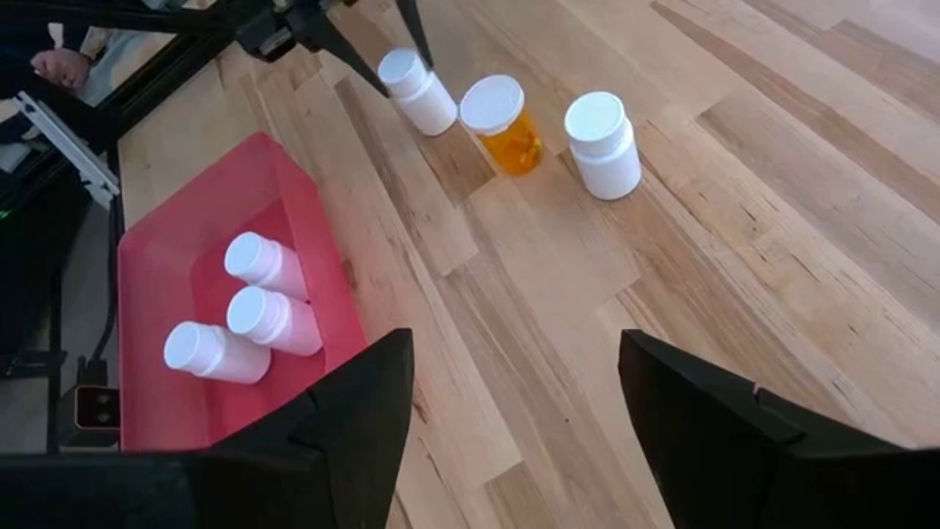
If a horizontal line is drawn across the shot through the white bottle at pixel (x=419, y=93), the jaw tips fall below it.
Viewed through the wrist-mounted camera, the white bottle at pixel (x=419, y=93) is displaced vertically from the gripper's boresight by 2.0 inches up.
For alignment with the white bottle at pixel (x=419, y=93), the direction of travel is left.
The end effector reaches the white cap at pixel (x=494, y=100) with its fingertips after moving 0.0 inches to the left, 1.8 inches up and 9.8 inches forward.
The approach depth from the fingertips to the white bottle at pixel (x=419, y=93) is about 12.2 inches.
